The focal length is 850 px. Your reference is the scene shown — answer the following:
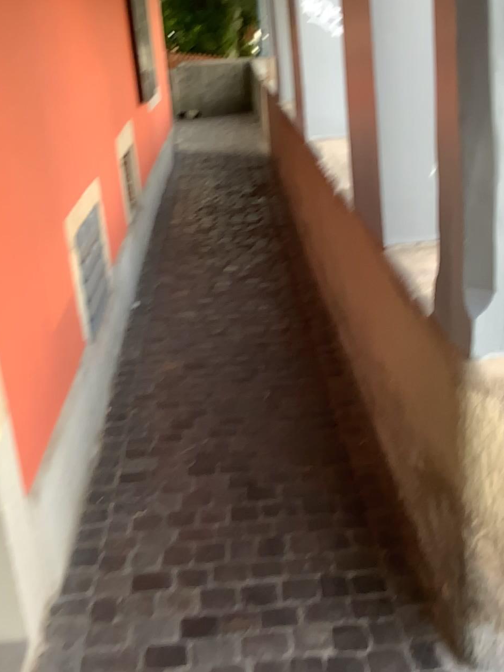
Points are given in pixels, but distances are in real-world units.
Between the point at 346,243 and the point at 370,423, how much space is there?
0.79 meters

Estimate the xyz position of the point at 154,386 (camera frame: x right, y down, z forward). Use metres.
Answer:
(-0.39, 0.21, 3.44)

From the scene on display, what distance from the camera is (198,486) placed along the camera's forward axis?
2.73 meters

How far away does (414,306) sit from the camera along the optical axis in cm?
205

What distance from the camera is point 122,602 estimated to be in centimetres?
223

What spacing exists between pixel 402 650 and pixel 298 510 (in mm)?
649

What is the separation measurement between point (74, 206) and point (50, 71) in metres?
0.54

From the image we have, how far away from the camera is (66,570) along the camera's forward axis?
2.36 meters

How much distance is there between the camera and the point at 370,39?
232 cm

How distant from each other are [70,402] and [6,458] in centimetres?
79

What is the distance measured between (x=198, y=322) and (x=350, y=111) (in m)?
1.86

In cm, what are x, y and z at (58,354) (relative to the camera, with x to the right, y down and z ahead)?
(-63, 6, 277)

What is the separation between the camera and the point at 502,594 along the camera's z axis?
183 centimetres

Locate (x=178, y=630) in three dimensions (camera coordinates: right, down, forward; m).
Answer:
(-0.18, 0.73, 2.11)

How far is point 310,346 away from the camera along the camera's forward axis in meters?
3.71

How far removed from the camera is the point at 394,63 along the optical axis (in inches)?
90.8

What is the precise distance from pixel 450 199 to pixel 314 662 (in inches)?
43.7

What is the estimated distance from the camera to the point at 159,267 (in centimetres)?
500
